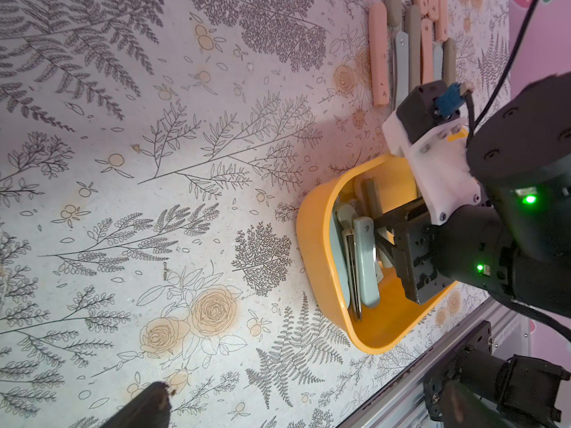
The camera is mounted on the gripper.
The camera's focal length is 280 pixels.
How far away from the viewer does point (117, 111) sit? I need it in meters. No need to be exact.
0.21 meters.
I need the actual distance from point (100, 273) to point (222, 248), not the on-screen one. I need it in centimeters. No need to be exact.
8 centimeters.
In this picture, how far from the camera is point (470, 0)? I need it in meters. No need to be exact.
0.41 meters.
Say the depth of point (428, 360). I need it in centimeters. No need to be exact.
38 centimeters.
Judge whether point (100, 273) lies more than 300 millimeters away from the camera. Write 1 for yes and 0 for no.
0
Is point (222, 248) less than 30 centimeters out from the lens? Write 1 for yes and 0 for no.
1
